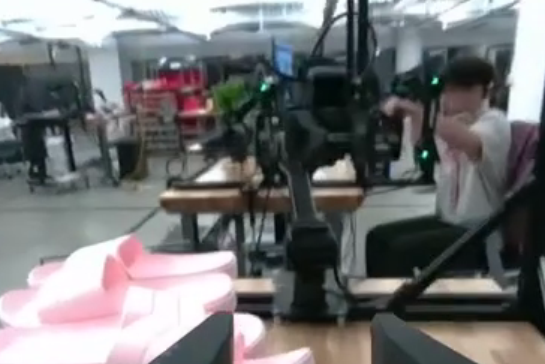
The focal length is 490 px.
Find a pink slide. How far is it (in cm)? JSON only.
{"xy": [84, 294], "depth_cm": 47.8}
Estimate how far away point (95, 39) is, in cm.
526.4
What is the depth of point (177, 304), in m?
0.433
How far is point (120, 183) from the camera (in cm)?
617.7
